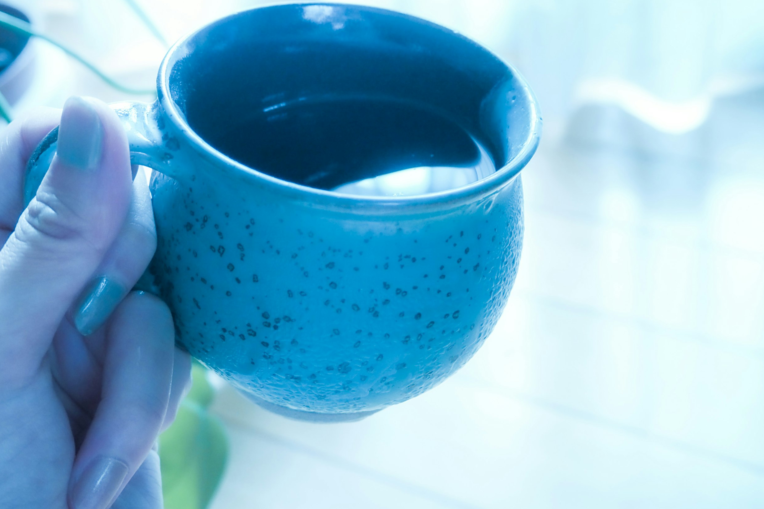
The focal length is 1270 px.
Roughly how long would you say the dark liquid in mug is (cm)? -> It's about 7.7 cm long.
how long the mug rim is (cm)? -> Estimated 8.3 cm.
Camera distance of the dark liquid in mug (cm)? -> About 34.0 cm.
What's the distance to the mug rim from the camera position (cm)? -> Maybe 27.0 cm.
